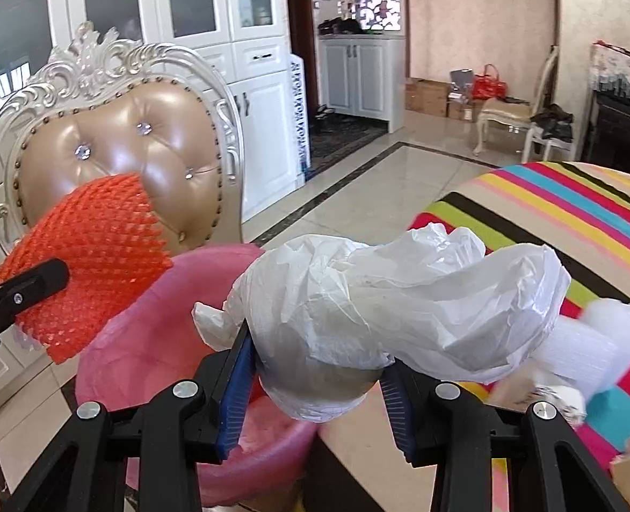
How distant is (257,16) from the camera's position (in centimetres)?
138.9

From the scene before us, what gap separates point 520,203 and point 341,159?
221.5cm

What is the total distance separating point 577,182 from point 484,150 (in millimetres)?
2493

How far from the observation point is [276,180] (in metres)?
2.012

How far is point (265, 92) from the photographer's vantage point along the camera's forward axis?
164.3 cm

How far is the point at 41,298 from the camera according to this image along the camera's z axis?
135 millimetres

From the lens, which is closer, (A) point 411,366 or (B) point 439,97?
(A) point 411,366

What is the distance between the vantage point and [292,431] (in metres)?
0.203

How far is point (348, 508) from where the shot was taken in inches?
6.98

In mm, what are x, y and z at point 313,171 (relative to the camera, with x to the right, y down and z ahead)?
(-12, -621, 2395)

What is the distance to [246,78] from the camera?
1.504m

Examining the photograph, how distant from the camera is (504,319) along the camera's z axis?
0.235 feet

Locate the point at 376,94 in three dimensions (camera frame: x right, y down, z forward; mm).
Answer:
(598, -1568, 2928)

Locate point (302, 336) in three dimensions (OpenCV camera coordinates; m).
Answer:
(-0.004, 0.024, 0.097)

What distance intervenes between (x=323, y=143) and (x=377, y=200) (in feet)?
3.503

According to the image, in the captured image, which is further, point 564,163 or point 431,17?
point 431,17

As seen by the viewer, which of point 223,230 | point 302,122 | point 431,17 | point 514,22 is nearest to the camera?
point 223,230

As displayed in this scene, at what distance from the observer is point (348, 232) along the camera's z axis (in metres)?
1.779

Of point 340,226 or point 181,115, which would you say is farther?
point 340,226

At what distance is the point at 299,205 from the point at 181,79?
1.478m

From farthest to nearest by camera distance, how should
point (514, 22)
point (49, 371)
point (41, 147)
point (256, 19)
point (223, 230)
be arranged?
point (514, 22), point (256, 19), point (49, 371), point (223, 230), point (41, 147)

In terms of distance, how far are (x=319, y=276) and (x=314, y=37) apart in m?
3.432

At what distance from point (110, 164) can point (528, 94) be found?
162.92 inches
